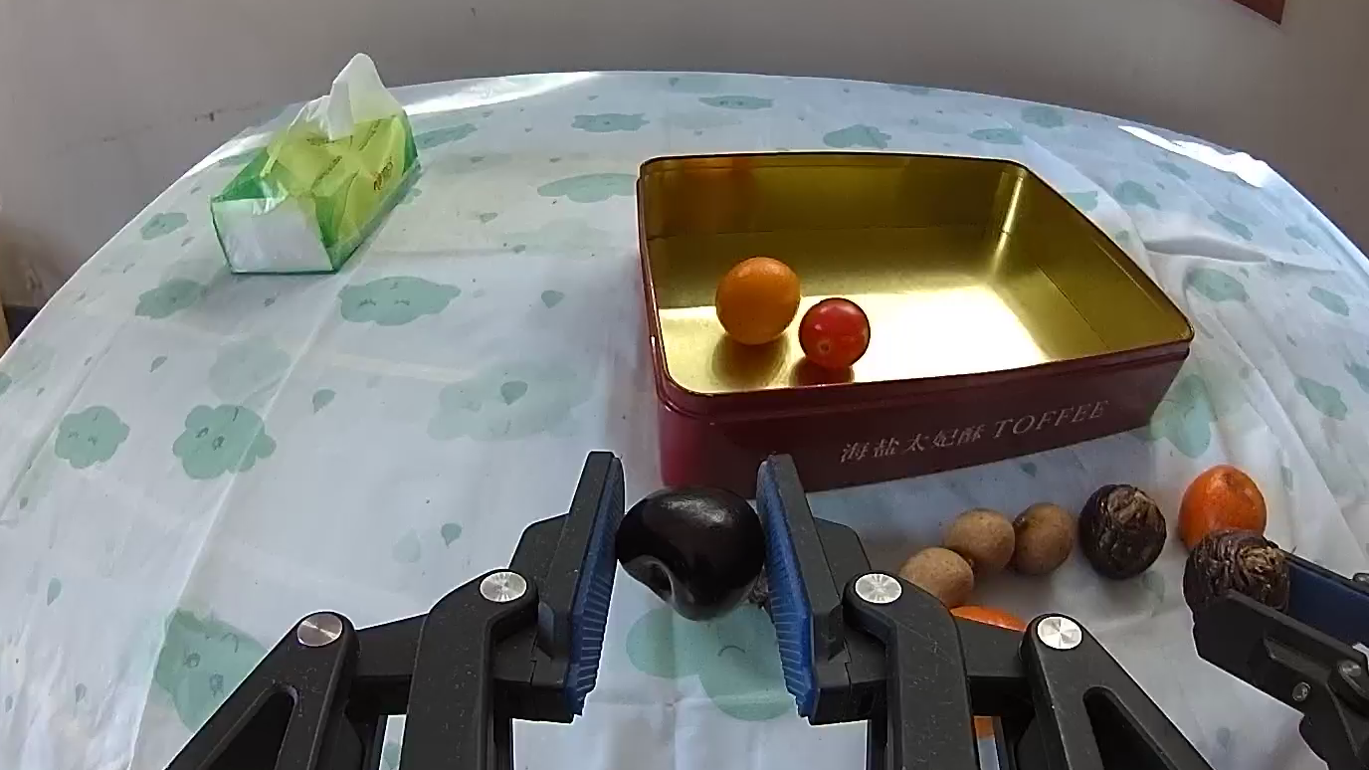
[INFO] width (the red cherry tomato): 3.0 centimetres
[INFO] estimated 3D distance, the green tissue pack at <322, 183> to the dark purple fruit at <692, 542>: 31.3 centimetres
